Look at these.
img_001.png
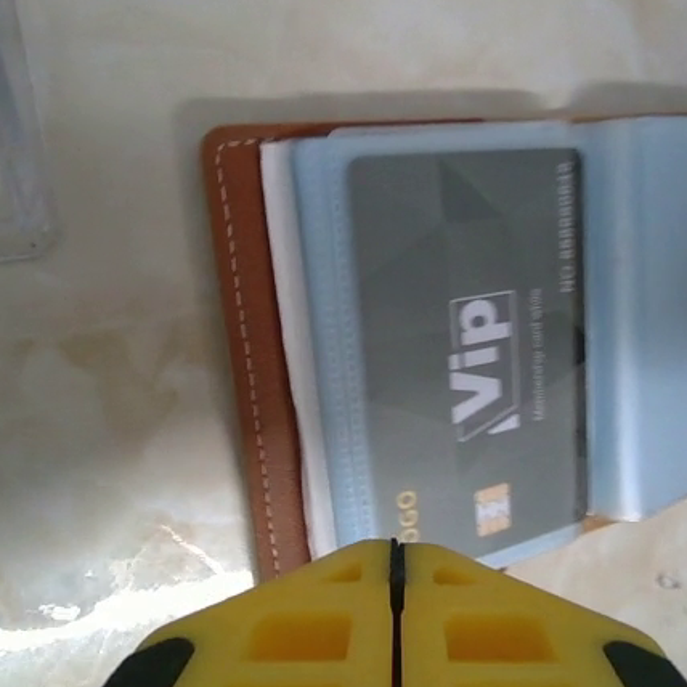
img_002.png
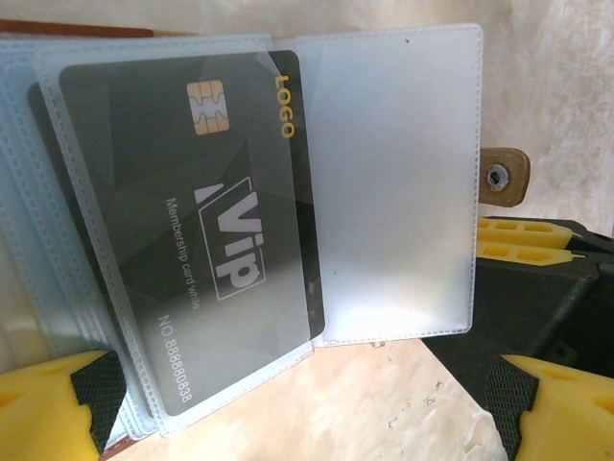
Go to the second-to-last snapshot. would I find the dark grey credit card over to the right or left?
Right.

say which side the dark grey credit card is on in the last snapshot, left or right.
Left.

